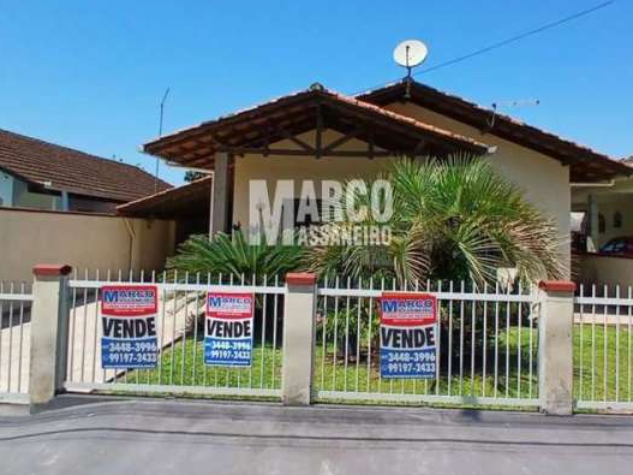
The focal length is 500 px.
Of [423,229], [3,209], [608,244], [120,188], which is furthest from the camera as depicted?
[120,188]

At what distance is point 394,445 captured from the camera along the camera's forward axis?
4.56 metres

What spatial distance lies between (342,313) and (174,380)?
2243 millimetres

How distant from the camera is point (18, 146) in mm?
19161

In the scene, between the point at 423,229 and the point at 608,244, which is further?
the point at 608,244

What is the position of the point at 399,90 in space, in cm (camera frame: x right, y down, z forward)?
(192, -339, 1149)

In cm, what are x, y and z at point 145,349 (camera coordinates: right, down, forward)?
(-181, 119, 544)

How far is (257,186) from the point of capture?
1144 cm

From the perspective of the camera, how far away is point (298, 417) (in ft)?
16.5

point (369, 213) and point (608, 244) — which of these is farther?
point (608, 244)

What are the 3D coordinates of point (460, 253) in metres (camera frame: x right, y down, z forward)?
(1.80, 0.19, 6.25)

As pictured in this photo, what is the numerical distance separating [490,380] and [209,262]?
449 cm

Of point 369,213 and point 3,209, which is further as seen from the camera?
point 3,209

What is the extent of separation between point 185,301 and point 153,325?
185 centimetres

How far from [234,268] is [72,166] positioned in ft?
53.5

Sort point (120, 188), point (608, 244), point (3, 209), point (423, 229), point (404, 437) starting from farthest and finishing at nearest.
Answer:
1. point (120, 188)
2. point (608, 244)
3. point (3, 209)
4. point (423, 229)
5. point (404, 437)

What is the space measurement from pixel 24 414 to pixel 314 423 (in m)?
2.95

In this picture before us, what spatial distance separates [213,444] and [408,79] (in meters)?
9.00

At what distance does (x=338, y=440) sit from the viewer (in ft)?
15.3

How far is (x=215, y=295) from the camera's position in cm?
538

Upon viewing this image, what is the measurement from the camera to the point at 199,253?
832 centimetres

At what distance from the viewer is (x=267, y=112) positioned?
9265mm

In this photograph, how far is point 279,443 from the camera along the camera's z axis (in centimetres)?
461
